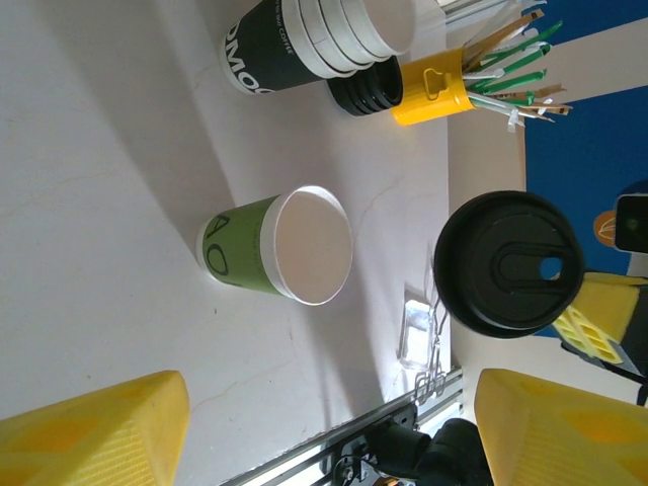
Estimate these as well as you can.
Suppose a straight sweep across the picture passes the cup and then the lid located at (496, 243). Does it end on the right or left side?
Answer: Right.
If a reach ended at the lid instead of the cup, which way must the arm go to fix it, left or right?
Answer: Left.
